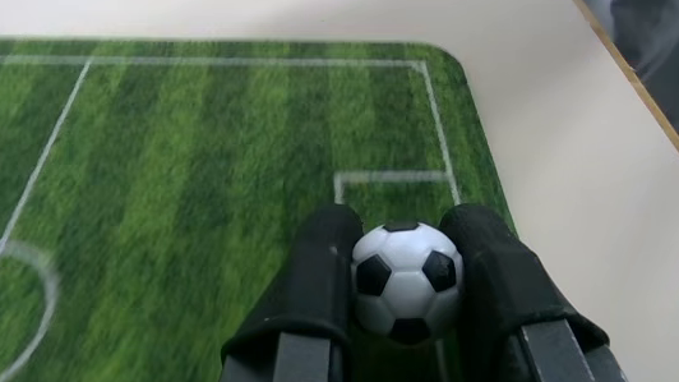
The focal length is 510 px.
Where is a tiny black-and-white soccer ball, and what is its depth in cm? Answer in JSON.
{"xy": [405, 280], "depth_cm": 7.9}
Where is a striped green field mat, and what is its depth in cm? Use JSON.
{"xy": [188, 192], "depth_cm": 12.6}
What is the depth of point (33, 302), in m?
0.107
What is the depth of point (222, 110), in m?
0.145
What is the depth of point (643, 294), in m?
0.123
